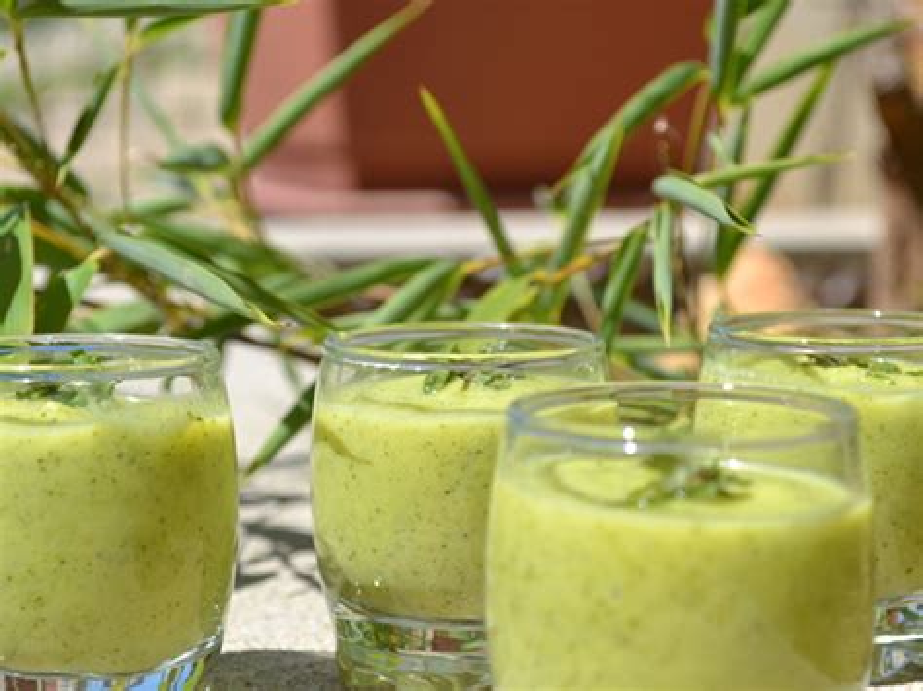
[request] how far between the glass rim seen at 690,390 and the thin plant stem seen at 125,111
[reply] 245 mm
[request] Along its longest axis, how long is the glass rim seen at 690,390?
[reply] 62 mm
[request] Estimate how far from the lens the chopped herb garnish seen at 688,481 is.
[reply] 454 mm
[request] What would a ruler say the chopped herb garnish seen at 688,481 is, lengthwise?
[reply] 22 mm
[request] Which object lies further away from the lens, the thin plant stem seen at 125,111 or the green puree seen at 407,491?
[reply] the thin plant stem
